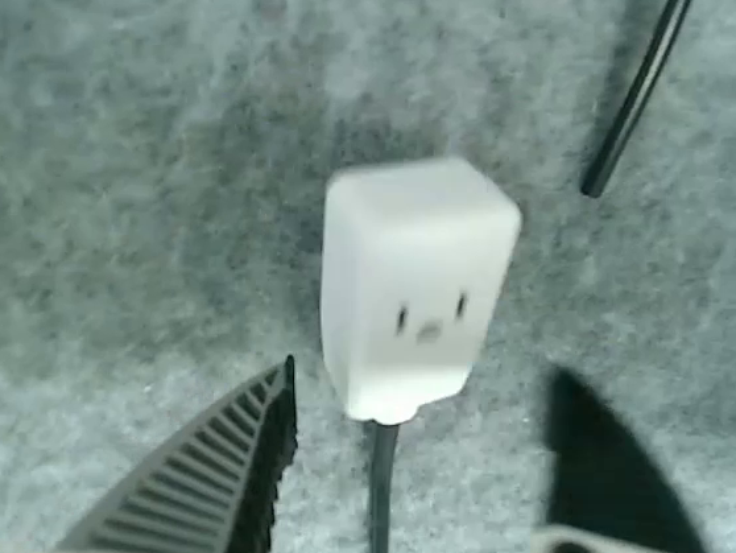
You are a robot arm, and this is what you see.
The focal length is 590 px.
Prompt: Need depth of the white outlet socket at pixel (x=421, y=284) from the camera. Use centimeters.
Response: Somewhere near 10.2cm.

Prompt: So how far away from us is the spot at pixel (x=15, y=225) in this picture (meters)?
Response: Approximately 0.109m.

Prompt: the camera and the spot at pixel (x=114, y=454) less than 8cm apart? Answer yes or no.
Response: No.

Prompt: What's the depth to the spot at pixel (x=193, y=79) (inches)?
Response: Around 4.1in.

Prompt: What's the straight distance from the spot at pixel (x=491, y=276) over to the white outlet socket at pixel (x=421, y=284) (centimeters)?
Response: Somewhere around 1.4cm.

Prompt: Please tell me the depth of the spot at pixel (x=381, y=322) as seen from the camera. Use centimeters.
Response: 10.5cm, roughly.

